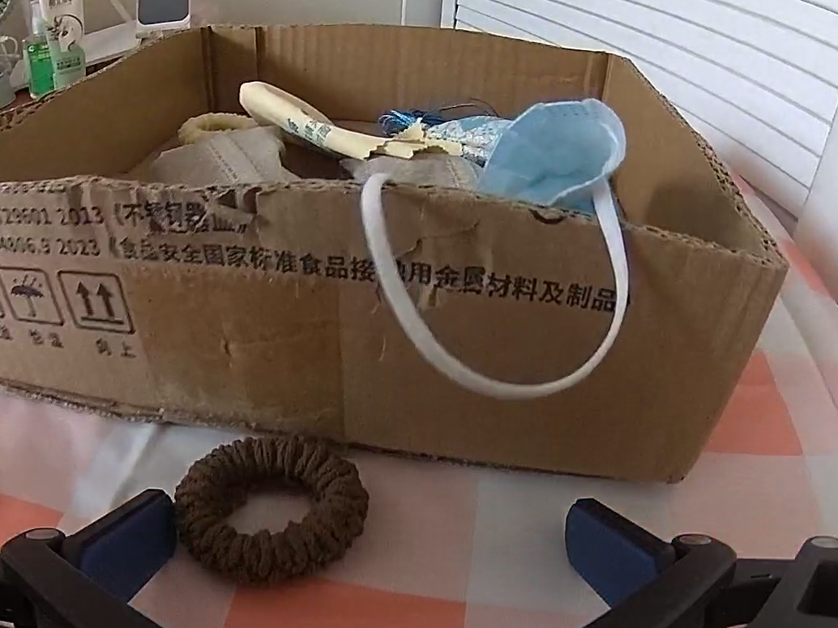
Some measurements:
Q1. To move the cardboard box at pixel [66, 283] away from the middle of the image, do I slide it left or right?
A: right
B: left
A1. B

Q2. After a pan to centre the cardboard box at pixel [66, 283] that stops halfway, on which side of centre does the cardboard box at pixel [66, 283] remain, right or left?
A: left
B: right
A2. A

